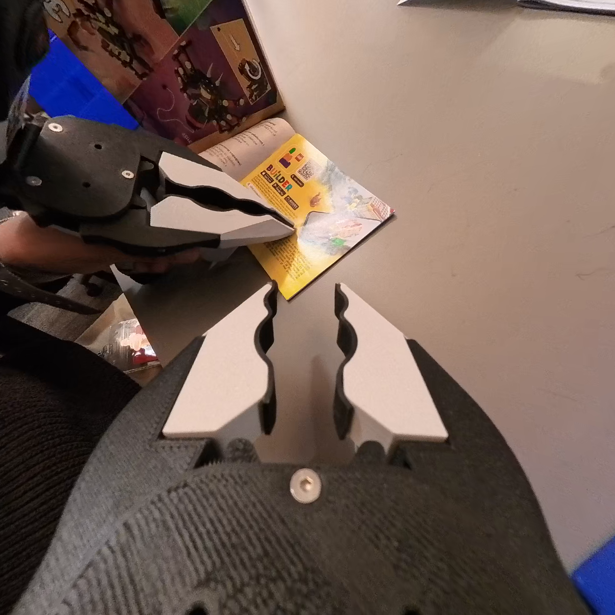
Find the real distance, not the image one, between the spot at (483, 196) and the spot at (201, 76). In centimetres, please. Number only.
26.1
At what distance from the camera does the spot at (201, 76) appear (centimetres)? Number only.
23.4
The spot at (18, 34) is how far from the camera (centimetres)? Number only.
8.6
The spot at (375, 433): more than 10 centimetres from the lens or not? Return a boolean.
False
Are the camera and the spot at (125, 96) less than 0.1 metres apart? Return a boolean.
False
